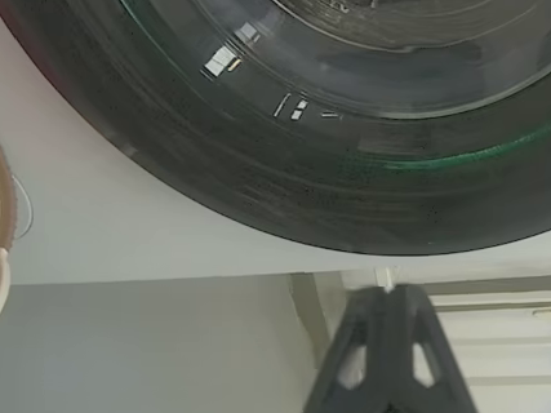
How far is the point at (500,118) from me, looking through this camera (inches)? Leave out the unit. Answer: 15.1
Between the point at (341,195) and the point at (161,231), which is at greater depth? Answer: point at (161,231)
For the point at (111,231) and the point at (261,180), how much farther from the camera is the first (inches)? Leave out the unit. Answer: 4.3
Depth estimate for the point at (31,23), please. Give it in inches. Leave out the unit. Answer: 15.2
